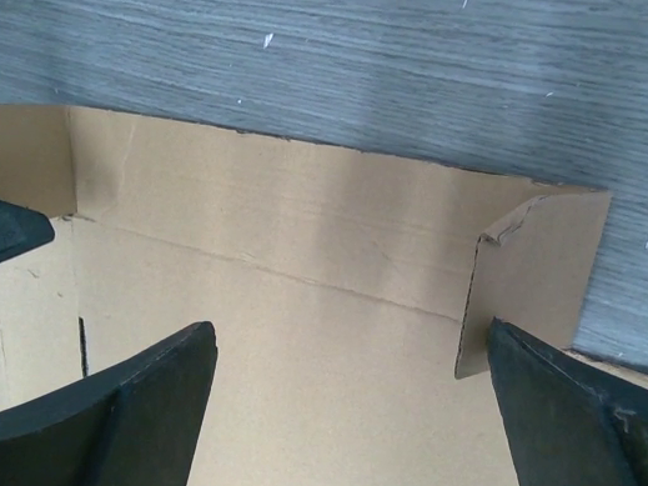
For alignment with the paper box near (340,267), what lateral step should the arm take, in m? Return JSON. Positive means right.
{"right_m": -0.004}

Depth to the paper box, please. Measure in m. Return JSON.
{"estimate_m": 0.211}

